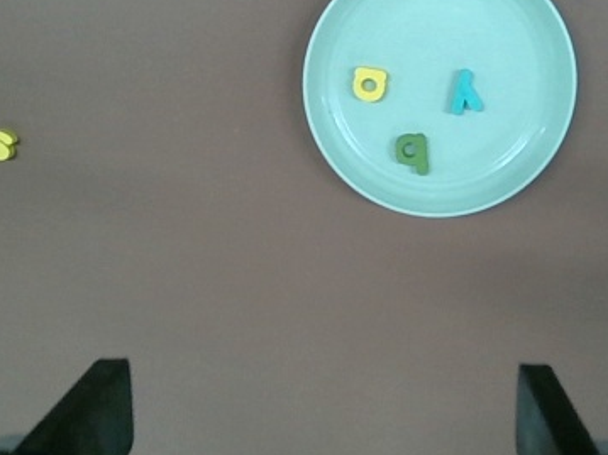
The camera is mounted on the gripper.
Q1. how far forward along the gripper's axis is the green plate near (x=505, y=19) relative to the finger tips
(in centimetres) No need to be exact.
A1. 33 cm

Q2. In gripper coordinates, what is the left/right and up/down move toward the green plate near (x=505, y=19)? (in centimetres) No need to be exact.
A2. 11 cm to the right / 11 cm up

